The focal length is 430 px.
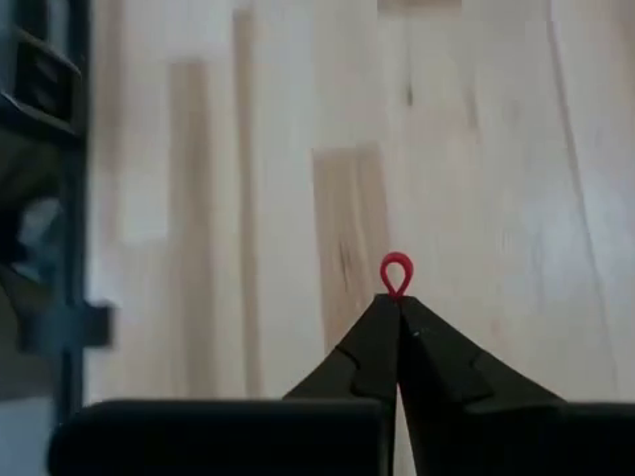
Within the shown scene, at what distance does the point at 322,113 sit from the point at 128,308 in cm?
15.5

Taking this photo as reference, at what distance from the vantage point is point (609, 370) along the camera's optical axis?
0.591 feet

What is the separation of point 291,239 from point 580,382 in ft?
0.51

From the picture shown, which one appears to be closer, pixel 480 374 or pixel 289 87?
pixel 480 374

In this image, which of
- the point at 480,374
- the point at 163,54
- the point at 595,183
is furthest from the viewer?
the point at 163,54

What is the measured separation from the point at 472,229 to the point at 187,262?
0.15 m

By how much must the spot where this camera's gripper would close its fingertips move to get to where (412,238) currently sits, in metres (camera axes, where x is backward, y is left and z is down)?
(-0.106, -0.028, -0.019)

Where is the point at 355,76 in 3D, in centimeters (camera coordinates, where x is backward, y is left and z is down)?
(-23.7, -2.1, -9.0)

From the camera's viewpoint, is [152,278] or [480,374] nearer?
[480,374]

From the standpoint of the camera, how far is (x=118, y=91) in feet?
0.91

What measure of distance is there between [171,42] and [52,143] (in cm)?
9.4

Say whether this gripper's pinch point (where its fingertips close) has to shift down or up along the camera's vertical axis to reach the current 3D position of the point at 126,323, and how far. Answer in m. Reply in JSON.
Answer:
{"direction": "down", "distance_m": 0.029}

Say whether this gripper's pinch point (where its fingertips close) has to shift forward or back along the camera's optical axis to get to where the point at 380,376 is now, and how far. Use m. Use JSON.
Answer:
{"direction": "back", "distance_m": 0.043}

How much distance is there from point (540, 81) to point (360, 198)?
0.11 meters

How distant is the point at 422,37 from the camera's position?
23.0 centimetres

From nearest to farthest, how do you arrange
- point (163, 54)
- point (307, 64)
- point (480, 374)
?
point (480, 374)
point (307, 64)
point (163, 54)

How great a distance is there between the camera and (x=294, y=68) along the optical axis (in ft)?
0.81

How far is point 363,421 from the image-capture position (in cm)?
3.4

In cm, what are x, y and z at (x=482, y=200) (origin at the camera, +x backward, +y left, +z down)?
(-20.7, -8.2, -1.9)

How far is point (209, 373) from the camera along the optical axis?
0.762ft

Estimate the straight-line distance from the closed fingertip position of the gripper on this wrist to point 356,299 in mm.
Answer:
110

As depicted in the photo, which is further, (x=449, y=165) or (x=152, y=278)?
(x=152, y=278)

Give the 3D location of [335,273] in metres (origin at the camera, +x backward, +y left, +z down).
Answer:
(-0.222, -0.010, 0.018)

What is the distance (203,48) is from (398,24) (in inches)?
4.67

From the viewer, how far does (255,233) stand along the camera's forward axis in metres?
0.24

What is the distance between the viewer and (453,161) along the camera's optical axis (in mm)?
214

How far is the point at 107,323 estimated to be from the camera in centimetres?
25.2
